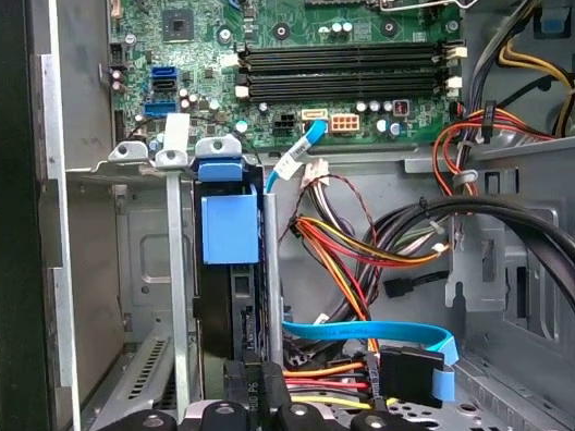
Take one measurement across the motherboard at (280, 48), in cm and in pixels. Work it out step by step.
True span ≈ 23.2 cm
Opposite edges: (110, 48), (457, 48)
Apparent span = 457 − 110 = 347 px
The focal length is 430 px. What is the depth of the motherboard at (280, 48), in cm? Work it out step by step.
Distance from the camera = focal length × true span ÷ apparent span = 430 × 23.2 ÷ 347 = 28.7 cm
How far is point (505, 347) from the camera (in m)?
0.265
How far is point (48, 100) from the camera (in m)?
0.154
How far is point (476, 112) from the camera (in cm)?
27.3
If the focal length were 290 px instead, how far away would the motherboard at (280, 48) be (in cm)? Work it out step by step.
Distance from the camera = focal length × true span ÷ apparent span = 290 × 23.2 ÷ 347 = 19.4 cm
